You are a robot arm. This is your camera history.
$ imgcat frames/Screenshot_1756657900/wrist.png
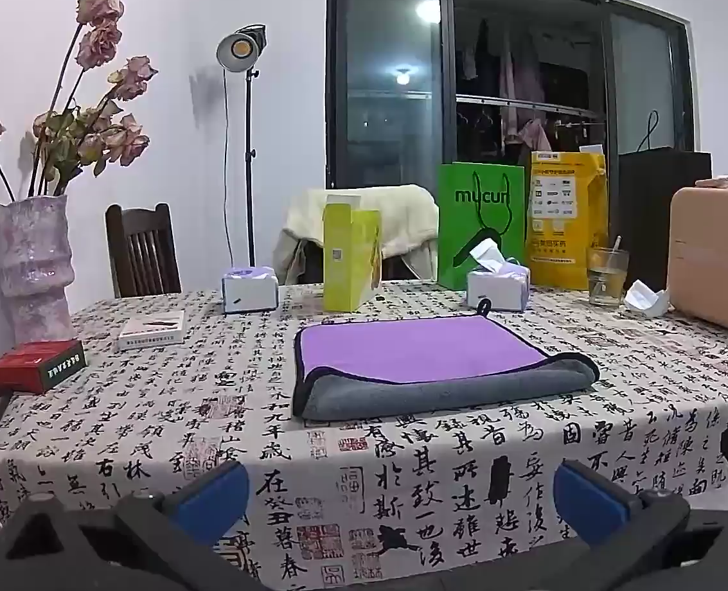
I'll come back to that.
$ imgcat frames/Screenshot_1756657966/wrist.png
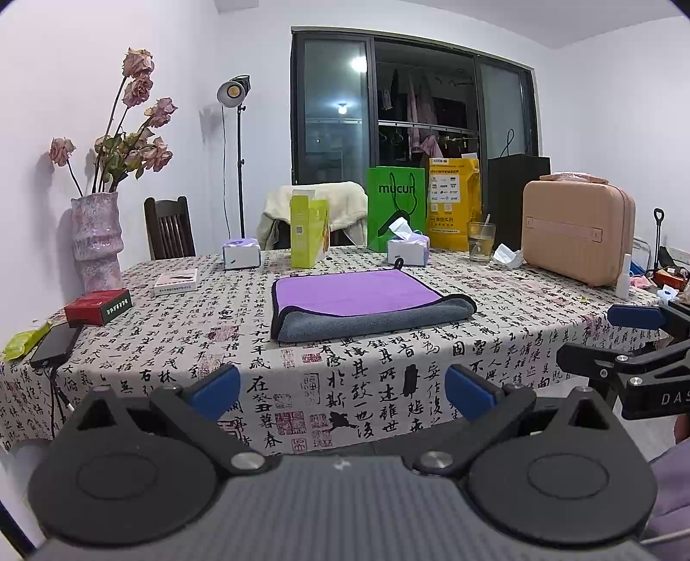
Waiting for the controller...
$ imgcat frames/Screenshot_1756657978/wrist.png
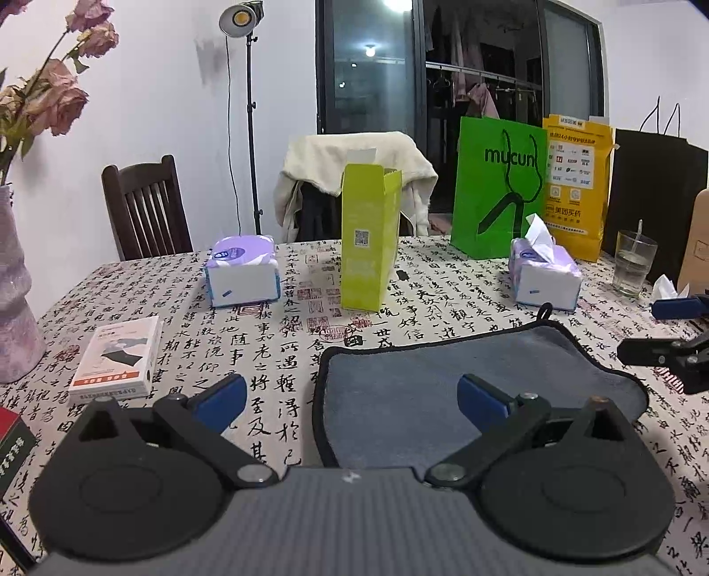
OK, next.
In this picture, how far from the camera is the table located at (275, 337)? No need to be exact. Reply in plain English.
Close to 37 cm.
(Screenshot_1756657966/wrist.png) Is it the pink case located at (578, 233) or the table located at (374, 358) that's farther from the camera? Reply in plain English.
Farther: the pink case
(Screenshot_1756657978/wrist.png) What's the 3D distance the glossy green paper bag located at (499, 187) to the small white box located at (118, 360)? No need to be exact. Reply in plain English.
65 cm
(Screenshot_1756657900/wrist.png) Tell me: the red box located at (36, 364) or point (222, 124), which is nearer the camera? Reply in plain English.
That's the red box located at (36, 364).
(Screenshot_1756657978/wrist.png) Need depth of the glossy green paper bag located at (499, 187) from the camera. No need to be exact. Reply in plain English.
Roughly 55 cm from the viewpoint.
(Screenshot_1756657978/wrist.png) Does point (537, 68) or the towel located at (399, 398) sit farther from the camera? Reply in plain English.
I think point (537, 68).
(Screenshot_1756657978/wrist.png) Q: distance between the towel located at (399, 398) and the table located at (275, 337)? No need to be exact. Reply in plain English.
Estimated: 17 cm.
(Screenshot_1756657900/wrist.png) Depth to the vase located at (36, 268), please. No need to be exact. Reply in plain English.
Maybe 61 cm.
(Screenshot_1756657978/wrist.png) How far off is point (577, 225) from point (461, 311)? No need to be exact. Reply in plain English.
Looks like 41 cm.
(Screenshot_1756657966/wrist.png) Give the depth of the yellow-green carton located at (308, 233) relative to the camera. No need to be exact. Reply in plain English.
Looks like 78 cm.
